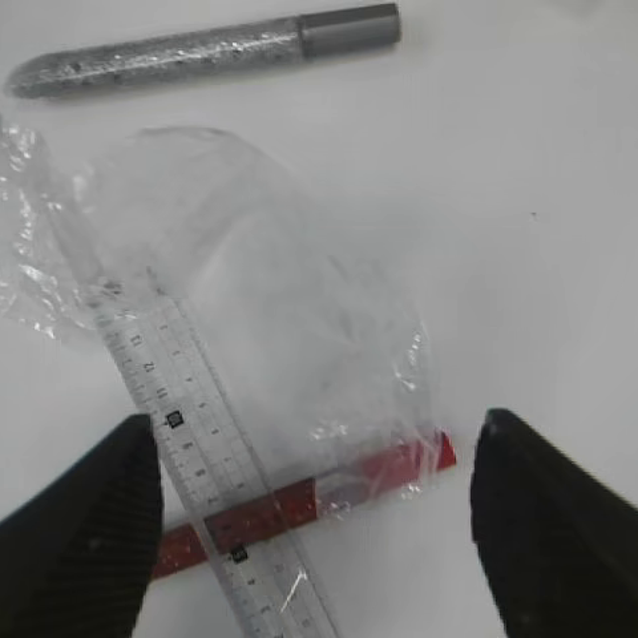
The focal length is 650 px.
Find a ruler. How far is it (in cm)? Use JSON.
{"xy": [177, 399], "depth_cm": 23.0}
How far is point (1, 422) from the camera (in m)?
0.236
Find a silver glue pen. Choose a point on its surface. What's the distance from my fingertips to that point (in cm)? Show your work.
Where the fingertips would meet: pixel (312, 430), depth ≈ 12.1 cm
Silver glue pen: pixel (196, 55), depth ≈ 21.4 cm
Forward = object depth - fingertip depth = 21.4 - 12.1 = 9.3 cm
Right of the fingertips ≈ -3.9 cm
Down from the fingertips ≈ -10.4 cm
Total distance = √(forward² + right² + down²) = √(9.3² + (-3.9)² + (-10.4)²) = 14.5 cm
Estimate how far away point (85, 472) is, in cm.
9.4
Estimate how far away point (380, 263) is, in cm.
23.2
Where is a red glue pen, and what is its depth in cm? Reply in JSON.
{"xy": [391, 468], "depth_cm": 23.5}
